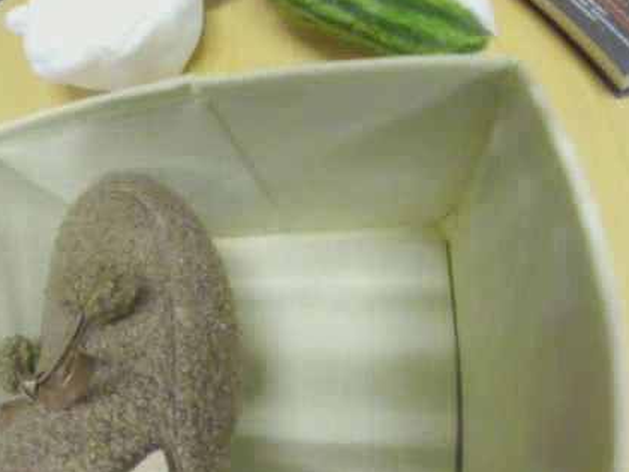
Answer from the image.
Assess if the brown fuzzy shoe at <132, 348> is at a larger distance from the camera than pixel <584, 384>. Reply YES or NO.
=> YES
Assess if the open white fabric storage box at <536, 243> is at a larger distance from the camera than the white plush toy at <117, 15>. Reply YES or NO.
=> NO
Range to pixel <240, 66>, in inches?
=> about 14.3 inches
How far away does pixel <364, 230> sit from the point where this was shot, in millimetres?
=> about 271 millimetres
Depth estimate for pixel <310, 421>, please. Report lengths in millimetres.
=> about 230 millimetres
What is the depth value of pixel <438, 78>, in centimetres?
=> about 13.2 centimetres
